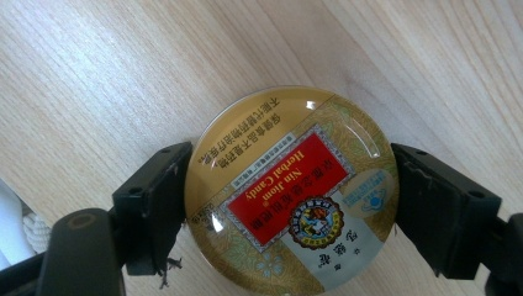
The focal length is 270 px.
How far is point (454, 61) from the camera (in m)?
0.109
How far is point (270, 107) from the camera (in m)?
0.078
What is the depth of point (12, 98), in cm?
9.9
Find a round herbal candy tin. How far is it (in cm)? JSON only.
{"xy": [291, 184], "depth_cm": 8.0}
